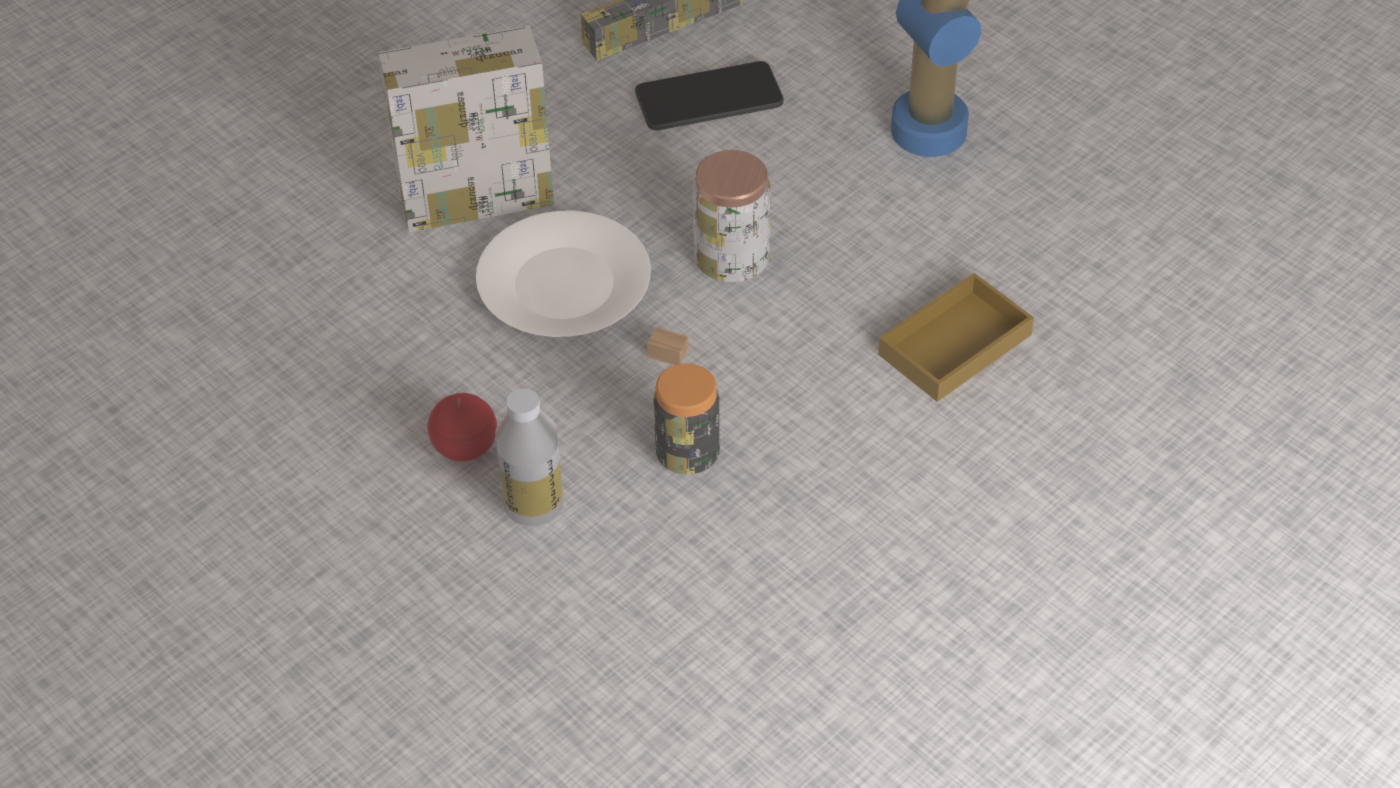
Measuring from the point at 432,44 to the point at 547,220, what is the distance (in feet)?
0.74

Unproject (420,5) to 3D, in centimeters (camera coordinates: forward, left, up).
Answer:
(267.6, 33.1, 46.0)

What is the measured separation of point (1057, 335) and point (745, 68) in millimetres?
515

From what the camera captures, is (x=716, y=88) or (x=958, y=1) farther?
(x=716, y=88)

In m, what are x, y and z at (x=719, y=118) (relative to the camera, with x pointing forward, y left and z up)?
(2.538, -0.022, 0.309)

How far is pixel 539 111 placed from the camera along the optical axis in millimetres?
2347

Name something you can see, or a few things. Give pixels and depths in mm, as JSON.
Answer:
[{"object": "plate", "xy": [563, 273], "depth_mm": 2380}, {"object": "phone", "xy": [708, 95], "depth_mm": 2554}]

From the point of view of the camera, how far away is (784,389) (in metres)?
2.28

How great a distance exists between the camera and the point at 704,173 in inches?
90.65

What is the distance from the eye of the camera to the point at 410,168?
236.0 centimetres

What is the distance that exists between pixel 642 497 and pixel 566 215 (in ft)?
1.25

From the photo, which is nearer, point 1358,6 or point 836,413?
point 836,413

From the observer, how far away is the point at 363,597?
2114 millimetres

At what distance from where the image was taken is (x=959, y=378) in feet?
7.43

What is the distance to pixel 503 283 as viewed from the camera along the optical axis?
2365 millimetres

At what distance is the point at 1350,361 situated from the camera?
229.2cm

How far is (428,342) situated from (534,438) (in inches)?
11.34

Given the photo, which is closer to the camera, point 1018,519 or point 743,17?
point 1018,519
